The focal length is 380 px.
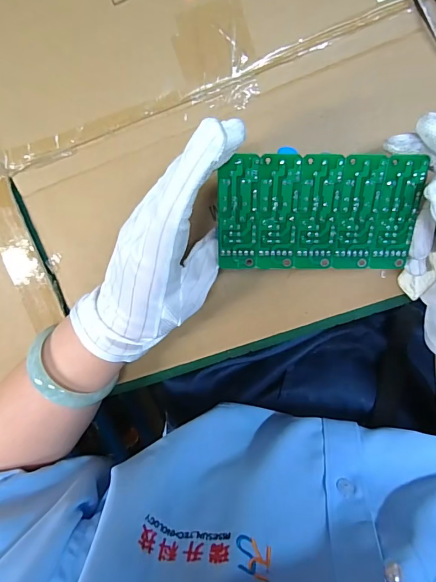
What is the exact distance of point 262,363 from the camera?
40.8cm

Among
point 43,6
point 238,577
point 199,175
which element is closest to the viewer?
point 199,175

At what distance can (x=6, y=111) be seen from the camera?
302 mm

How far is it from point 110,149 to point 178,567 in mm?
284

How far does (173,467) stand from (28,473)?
11.7 cm

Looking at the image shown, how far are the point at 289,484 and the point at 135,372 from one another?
6.05 inches

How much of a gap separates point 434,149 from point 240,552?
0.842 ft

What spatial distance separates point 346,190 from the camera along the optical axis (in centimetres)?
23.2

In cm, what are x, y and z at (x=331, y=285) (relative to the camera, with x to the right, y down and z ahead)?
(9.3, -0.6, 30.5)

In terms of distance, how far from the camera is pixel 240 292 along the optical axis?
0.32 metres

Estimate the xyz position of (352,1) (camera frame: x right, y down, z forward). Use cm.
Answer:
(9.8, -21.1, 25.4)

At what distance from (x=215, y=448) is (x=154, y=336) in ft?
0.34

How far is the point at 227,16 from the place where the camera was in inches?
10.47

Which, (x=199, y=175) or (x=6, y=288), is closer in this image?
(x=199, y=175)

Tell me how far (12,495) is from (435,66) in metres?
0.43

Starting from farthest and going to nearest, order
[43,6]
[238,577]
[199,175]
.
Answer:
[43,6] > [238,577] > [199,175]

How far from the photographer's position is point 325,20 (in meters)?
0.26

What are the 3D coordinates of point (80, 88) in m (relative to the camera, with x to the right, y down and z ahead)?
(-0.109, -0.162, 0.293)

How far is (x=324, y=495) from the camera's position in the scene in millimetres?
275

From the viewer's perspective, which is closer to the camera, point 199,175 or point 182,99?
point 199,175

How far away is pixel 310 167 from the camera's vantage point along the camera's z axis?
8.88 inches

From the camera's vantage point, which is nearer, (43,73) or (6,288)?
(43,73)

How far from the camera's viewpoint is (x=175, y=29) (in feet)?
0.89
